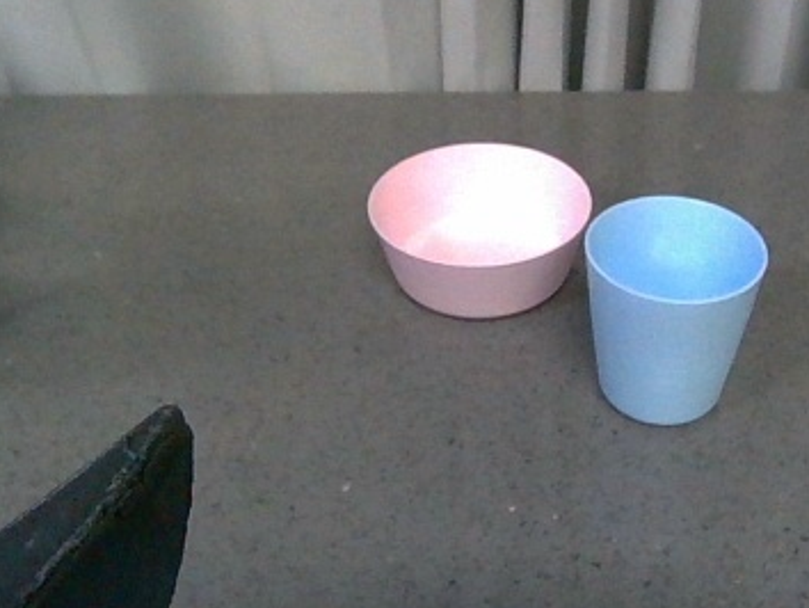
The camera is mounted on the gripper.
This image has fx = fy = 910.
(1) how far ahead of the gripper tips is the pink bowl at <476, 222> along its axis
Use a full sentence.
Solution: Along the tool axis, the pink bowl at <476, 222> sits beyond the tool tip by 39.3 cm.
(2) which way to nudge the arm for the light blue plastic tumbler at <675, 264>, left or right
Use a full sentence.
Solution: For alignment with the light blue plastic tumbler at <675, 264>, the direction of travel is right.
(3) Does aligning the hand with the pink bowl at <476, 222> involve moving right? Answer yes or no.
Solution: No
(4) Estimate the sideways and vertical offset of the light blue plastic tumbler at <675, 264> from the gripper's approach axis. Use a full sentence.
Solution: Aligning the claw with the light blue plastic tumbler at <675, 264> in gripper coordinates takes 7.8 cm to the right and 16.1 cm down.
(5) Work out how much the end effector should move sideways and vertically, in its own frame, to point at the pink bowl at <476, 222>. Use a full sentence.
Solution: In the tool frame, pointing the fingers straight at the pink bowl at <476, 222> calls for a shift of 1.7 cm to the left and 20.1 cm down.
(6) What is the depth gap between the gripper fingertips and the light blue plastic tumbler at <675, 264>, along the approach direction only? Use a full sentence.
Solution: In the gripper's forward direction, the gap from the tips to the light blue plastic tumbler at <675, 264> measures 28.5 cm.
